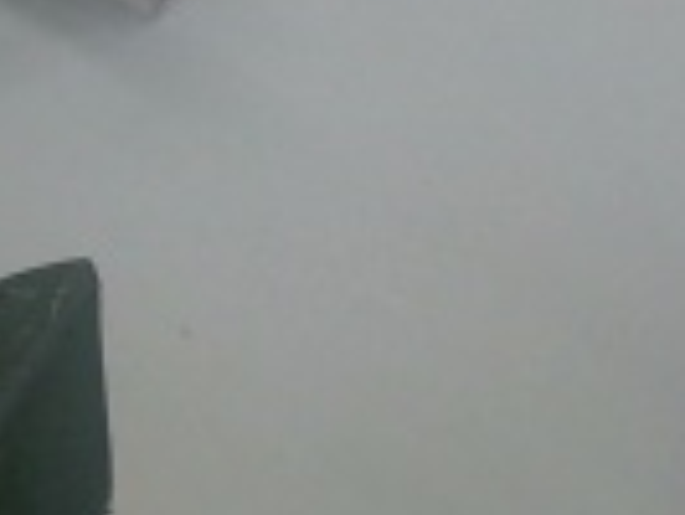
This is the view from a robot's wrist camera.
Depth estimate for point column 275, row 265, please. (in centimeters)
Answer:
Close to 25 centimeters.
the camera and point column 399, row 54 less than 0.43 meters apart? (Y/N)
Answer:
Y
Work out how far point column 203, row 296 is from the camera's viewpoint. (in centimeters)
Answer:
Point column 203, row 296 sits about 24 centimeters away.
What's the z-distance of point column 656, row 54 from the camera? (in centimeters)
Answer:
Estimated at 29 centimeters.
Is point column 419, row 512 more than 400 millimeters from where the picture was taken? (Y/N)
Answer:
N
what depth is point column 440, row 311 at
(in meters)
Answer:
Roughly 0.24 meters.
